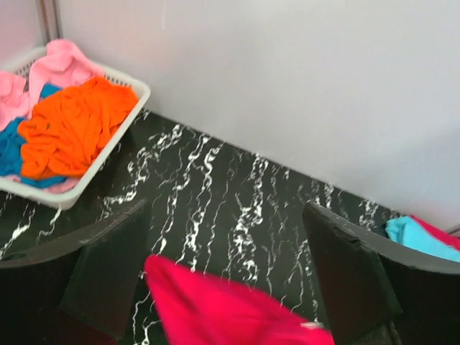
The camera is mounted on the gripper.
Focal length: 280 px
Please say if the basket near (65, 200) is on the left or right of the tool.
left

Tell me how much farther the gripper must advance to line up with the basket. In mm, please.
163

